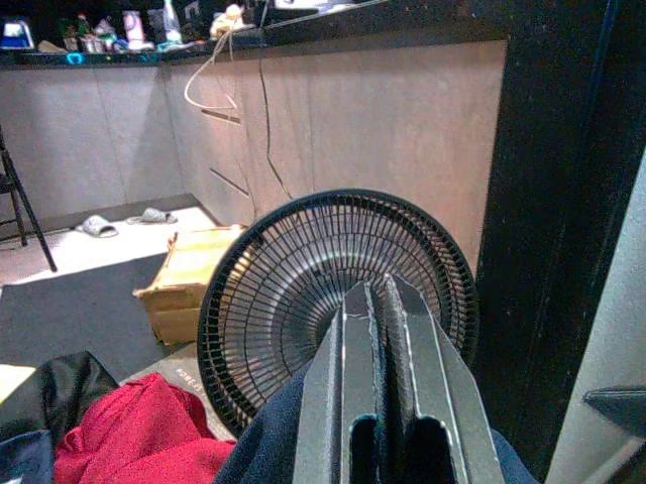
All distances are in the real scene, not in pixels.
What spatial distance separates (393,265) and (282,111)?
68.4 cm

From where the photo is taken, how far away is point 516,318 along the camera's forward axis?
0.531 metres

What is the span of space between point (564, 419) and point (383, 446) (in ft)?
1.890

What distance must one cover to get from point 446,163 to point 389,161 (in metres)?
0.138

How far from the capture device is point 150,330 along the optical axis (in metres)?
1.268

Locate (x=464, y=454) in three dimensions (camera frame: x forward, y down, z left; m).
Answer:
(0.063, 0.032, -0.021)

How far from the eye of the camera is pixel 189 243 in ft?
4.340

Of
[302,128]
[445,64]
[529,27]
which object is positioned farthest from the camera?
[302,128]

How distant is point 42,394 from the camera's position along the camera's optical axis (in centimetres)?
30.3

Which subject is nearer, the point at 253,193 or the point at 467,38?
the point at 467,38

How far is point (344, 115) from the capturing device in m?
0.821

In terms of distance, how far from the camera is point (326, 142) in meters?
0.905

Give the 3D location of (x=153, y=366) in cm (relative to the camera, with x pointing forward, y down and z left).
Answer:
(112.3, 34.4, 47.3)

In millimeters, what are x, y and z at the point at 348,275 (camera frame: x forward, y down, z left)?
(490, 42, -25)

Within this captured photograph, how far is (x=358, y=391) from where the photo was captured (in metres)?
0.065

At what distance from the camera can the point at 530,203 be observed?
0.481 metres

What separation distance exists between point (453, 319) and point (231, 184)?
120.4 centimetres

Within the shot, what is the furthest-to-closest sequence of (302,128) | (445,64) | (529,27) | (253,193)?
(253,193) > (302,128) > (445,64) > (529,27)

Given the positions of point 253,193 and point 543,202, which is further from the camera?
point 253,193

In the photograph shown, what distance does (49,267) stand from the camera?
64.17 inches

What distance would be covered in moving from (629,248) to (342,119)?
544 mm

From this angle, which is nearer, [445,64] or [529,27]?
[529,27]

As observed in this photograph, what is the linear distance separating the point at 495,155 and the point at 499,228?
0.091 metres
